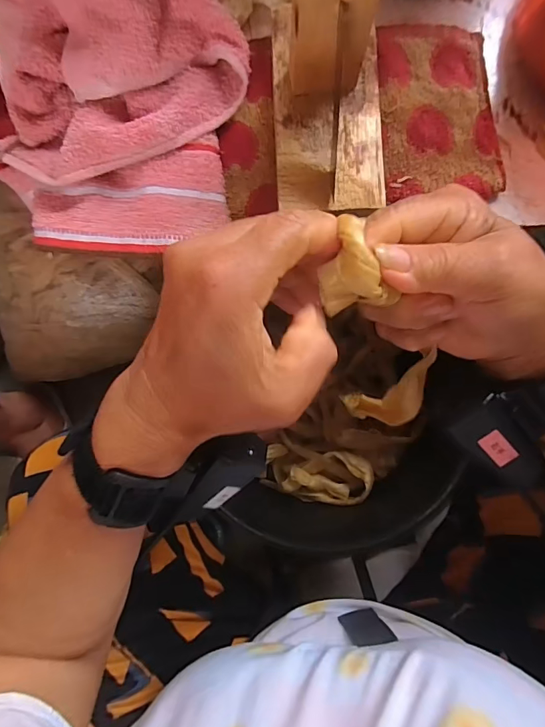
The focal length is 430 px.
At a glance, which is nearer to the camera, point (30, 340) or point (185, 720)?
point (185, 720)

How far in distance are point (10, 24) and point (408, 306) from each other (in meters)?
0.335

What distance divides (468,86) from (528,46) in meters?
0.042

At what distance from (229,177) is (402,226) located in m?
0.156

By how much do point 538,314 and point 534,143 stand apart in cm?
18.2

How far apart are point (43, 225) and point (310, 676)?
33.3cm

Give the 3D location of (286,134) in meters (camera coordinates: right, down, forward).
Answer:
(0.009, -0.153, 0.278)

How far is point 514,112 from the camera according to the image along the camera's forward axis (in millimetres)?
299

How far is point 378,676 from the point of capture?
0.805 feet

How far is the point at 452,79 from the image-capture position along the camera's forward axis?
296mm

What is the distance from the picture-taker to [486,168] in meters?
0.293

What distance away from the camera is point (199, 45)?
281 mm

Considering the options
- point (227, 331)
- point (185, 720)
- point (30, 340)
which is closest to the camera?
point (227, 331)

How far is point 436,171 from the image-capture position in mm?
295

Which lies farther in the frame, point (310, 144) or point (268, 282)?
point (310, 144)

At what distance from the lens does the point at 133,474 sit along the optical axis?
0.653 ft

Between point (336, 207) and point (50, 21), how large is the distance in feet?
0.745

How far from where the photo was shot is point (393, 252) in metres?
0.182

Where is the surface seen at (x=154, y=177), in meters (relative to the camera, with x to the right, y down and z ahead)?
(-0.081, -0.128, 0.286)

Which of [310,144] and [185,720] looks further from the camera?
[310,144]

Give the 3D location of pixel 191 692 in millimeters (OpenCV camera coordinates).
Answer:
(-46, 185, 247)

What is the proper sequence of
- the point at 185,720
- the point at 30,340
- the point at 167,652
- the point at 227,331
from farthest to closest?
the point at 30,340 > the point at 167,652 > the point at 185,720 > the point at 227,331

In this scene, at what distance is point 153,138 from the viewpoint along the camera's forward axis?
0.273 meters
